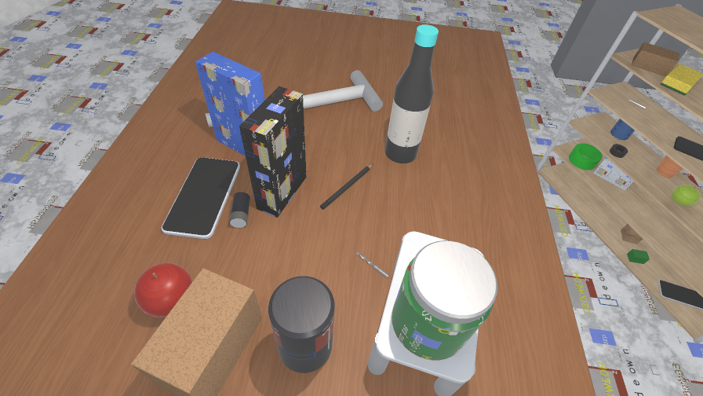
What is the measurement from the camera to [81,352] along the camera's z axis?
455 mm

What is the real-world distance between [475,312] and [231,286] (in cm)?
26.4

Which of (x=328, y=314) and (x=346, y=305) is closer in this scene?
(x=328, y=314)

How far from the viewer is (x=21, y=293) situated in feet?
1.627

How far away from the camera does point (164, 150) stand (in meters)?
0.674

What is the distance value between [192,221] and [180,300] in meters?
0.179

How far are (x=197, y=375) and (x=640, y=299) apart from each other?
5.069 ft

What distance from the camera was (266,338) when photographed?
0.479 meters

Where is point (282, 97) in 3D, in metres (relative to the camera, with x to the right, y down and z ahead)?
(-0.093, -0.134, 0.515)

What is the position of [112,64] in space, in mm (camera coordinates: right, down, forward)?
(-1285, -720, 2067)

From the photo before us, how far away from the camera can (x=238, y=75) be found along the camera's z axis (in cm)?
55.8

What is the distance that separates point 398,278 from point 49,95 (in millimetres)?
2167

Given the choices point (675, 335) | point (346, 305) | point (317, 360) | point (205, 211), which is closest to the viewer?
point (317, 360)

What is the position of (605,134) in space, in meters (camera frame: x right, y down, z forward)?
(0.974, -0.242, 1.475)

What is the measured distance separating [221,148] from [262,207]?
0.552ft

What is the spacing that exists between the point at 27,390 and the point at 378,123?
0.638m

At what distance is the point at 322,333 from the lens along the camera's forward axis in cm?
37.5

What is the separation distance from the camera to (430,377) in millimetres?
461

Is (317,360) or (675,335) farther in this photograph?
(675,335)

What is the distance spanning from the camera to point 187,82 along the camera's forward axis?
0.802 m

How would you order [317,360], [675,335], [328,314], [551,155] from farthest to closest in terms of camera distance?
[551,155], [675,335], [317,360], [328,314]

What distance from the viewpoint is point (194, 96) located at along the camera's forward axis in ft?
2.542
